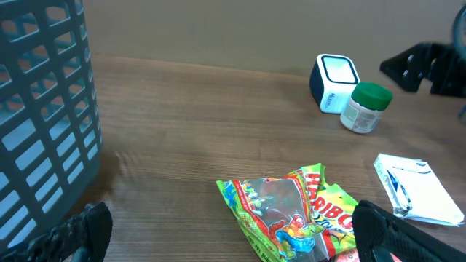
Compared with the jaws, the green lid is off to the right.
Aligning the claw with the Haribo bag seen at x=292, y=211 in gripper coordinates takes 6.6 cm right and 12.6 cm down.
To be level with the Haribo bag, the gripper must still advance 12.9 cm.
